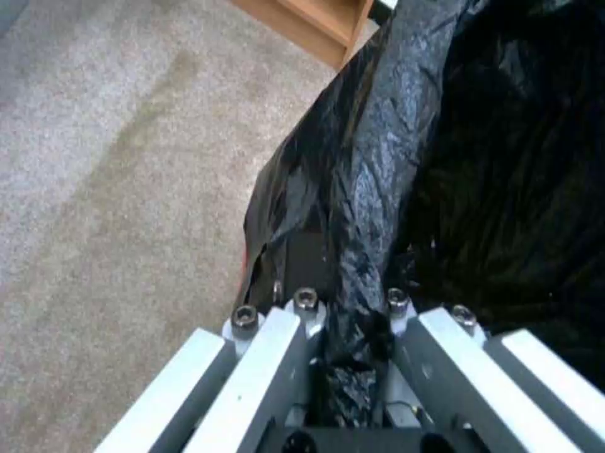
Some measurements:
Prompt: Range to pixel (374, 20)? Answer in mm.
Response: 959 millimeters

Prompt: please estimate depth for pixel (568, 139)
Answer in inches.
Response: 7.3 inches

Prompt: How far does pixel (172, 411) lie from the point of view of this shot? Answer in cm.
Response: 6.3 centimeters

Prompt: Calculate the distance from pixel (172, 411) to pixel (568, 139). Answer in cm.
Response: 23.5 centimeters

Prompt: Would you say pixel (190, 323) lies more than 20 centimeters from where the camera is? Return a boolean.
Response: true

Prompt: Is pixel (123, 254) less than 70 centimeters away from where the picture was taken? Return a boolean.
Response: true

